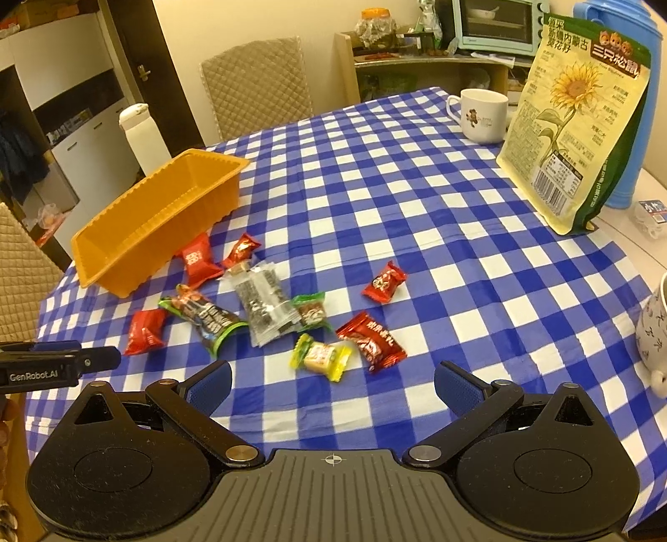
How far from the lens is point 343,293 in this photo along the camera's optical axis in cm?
29.4

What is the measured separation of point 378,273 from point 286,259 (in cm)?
10.2

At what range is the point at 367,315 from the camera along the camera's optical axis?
26.3 centimetres

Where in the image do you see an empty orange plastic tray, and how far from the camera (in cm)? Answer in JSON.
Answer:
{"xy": [108, 267], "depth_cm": 28.8}

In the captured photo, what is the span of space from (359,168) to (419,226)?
0.16 meters

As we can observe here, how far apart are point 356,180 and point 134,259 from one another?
312 mm

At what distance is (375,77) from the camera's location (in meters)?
1.22

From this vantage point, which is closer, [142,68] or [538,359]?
[538,359]

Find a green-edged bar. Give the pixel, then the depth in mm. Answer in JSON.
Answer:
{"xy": [204, 319], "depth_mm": 278}

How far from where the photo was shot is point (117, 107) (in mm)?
2121

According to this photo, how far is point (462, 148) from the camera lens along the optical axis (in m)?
0.46

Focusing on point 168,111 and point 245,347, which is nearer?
point 245,347

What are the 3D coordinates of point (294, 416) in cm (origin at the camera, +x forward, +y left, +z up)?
(21.5, 2.9, -10.8)

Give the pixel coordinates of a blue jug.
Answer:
[637,141]

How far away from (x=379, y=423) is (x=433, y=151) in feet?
1.36

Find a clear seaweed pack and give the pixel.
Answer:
[263, 304]

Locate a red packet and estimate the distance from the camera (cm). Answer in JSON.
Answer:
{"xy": [146, 331], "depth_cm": 26.4}

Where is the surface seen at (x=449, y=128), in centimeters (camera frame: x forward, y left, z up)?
(51.4, -21.6, 27.0)

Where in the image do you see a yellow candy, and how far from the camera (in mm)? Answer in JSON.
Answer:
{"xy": [321, 356], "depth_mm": 239}

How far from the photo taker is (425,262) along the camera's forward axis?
0.30 m

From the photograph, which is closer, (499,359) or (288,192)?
(499,359)

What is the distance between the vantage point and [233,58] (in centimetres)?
101.1

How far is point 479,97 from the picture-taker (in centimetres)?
43.9
